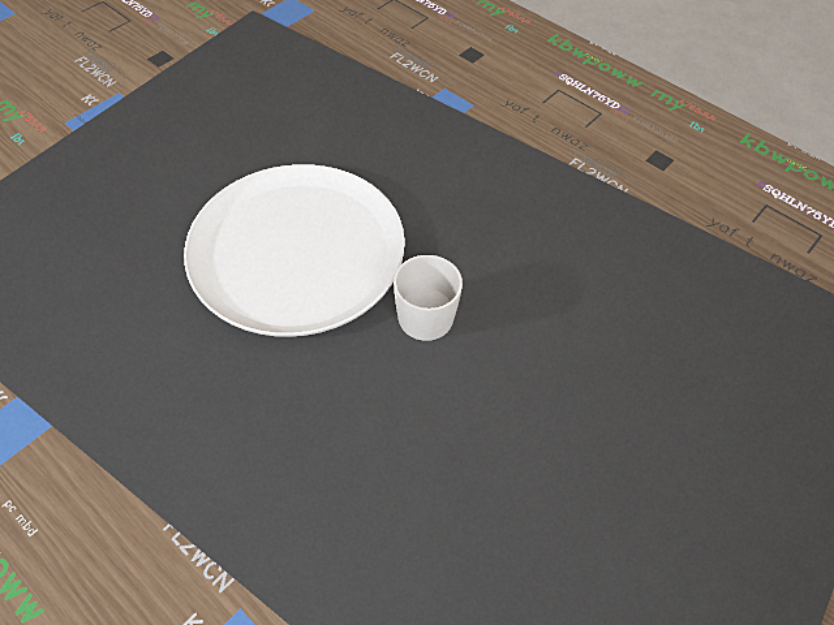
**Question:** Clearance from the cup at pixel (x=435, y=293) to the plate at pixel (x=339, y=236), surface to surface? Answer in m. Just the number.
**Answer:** 0.010

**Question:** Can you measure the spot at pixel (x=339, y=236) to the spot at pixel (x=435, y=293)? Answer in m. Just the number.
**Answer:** 0.093

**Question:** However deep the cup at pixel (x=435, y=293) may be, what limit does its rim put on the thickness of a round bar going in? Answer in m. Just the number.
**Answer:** 0.043

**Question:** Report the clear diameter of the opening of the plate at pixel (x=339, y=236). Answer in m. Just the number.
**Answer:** 0.160

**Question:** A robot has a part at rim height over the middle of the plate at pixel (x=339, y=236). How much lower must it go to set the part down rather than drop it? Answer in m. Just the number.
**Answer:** 0.010

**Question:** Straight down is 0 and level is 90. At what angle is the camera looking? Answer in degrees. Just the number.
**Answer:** 34

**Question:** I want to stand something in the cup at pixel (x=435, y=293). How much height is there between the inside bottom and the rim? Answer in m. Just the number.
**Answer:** 0.035

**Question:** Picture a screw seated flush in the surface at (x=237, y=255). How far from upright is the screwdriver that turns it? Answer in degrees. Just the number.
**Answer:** 0

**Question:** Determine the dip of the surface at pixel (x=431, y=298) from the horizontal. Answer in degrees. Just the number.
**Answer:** 0

